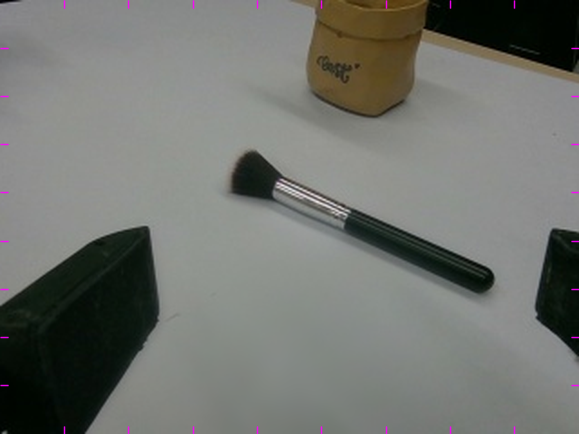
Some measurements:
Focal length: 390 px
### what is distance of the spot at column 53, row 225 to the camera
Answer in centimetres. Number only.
21.5

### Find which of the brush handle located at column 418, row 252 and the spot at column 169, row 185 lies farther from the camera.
spot at column 169, row 185

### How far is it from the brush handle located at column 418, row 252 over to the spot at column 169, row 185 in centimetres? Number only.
14.9

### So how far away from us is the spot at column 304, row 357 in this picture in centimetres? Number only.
15.7

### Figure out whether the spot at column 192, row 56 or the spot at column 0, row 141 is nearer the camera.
spot at column 0, row 141

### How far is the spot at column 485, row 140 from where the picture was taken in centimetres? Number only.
27.2

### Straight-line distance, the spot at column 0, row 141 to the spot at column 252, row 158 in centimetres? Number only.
18.2

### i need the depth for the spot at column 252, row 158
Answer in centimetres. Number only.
22.6

